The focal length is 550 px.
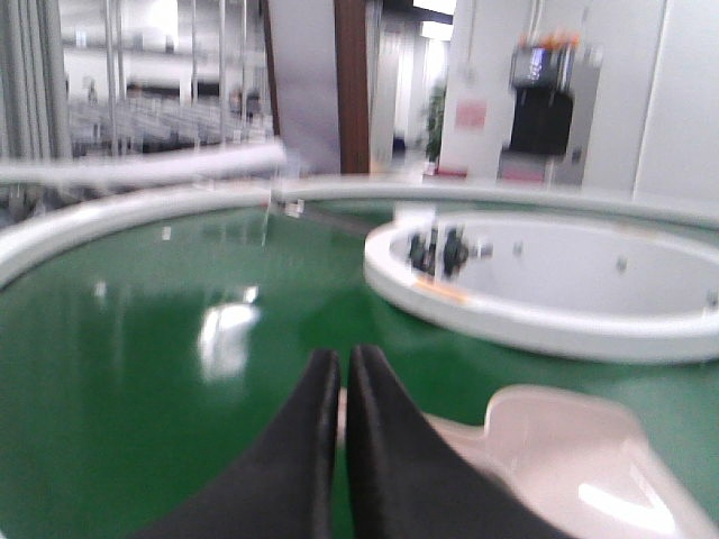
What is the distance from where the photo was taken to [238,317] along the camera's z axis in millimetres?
677

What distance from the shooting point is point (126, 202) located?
1.109 meters

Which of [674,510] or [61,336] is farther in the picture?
[61,336]

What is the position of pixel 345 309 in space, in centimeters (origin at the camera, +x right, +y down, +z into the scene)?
(0.1, 8.5, 72.1)

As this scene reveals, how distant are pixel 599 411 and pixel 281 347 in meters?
0.317

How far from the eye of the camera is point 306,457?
0.252ft

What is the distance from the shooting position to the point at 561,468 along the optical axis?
42.4cm

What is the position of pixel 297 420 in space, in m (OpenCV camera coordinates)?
(-0.008, 0.028, 0.088)

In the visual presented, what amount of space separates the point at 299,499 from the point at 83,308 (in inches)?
26.94

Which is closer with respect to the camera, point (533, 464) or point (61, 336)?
point (533, 464)

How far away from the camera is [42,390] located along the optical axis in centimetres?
48.9

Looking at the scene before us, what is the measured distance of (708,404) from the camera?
1.737 ft

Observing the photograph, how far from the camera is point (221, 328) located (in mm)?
640

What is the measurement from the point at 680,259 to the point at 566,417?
69.5cm

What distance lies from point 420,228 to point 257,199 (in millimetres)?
515

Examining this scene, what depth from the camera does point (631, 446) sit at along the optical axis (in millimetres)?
443

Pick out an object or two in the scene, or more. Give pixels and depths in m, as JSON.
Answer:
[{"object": "dustpan", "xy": [573, 460], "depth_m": 0.431}]

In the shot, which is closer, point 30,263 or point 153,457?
point 153,457
